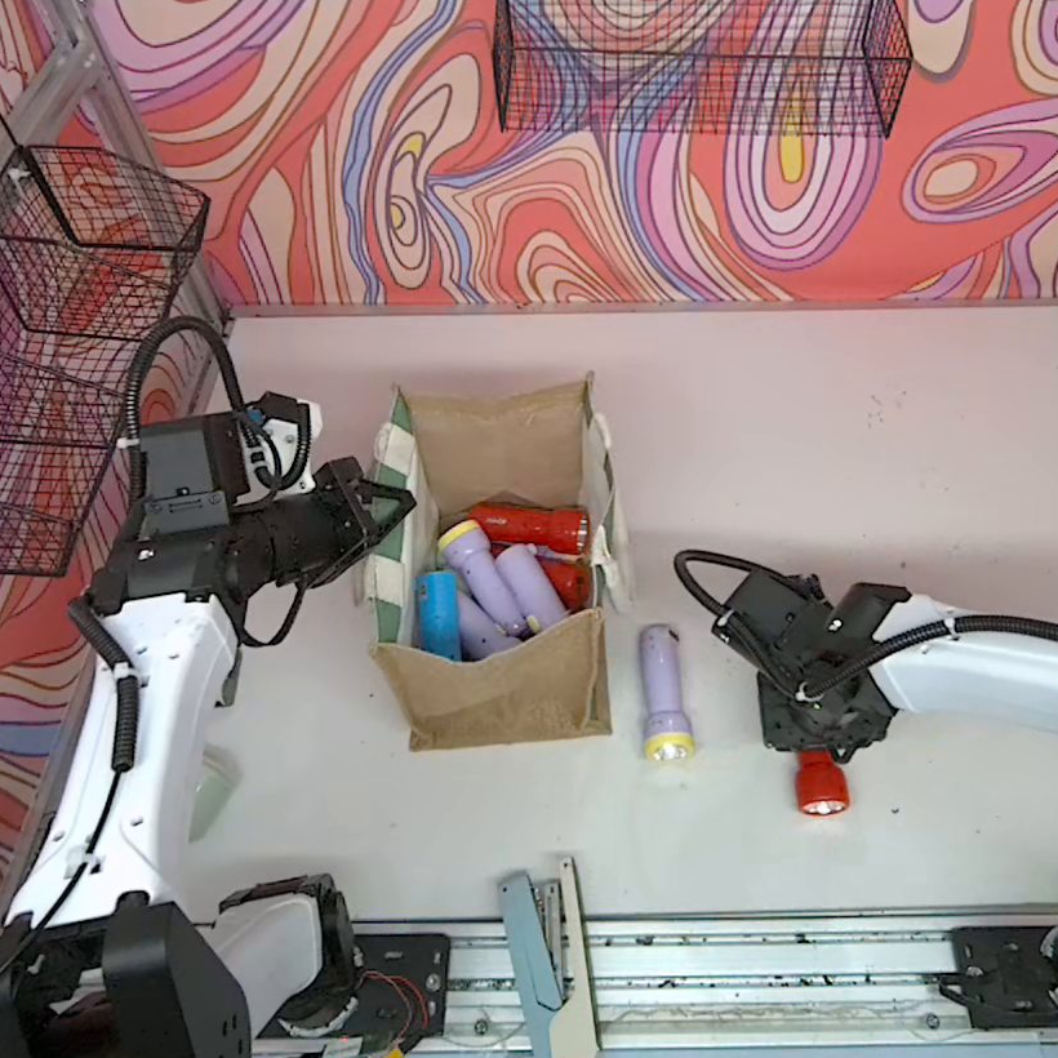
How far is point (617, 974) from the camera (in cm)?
77.3
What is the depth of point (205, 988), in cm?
41.9
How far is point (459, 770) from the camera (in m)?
0.867
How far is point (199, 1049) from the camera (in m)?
0.404
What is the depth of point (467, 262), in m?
1.211
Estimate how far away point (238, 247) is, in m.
1.181
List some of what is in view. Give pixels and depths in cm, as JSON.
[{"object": "long purple flashlight", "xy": [515, 577], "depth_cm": 88.6}, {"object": "burlap tote bag", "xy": [493, 598], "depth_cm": 89.7}, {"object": "blue flashlight", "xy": [438, 607], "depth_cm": 85.6}, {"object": "blue beige stapler tool", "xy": [547, 916], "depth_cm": 76.2}]
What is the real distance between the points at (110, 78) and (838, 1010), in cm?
110.0
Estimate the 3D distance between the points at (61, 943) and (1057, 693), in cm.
49.3
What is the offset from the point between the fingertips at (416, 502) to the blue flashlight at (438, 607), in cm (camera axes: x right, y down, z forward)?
0.6, 10.1, 6.1
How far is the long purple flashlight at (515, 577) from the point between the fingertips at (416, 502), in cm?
14.2
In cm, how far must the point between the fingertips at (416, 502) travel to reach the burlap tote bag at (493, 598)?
15.2
